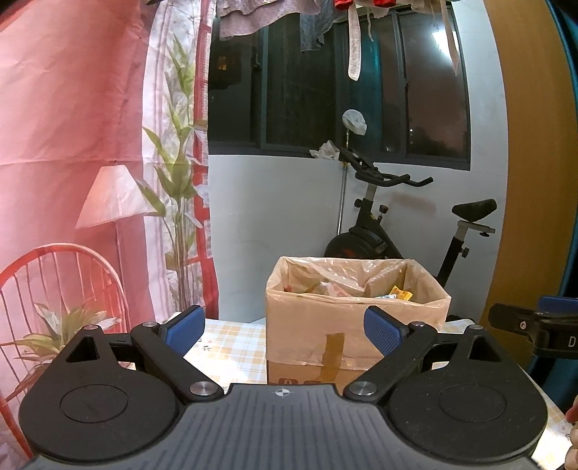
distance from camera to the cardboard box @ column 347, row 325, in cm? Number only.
38.5

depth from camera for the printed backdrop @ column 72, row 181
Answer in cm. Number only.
36.6

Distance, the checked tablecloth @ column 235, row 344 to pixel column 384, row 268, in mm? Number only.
387

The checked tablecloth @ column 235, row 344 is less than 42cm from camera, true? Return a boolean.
False

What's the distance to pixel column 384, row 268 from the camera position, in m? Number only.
0.551

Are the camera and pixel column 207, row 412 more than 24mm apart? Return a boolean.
True

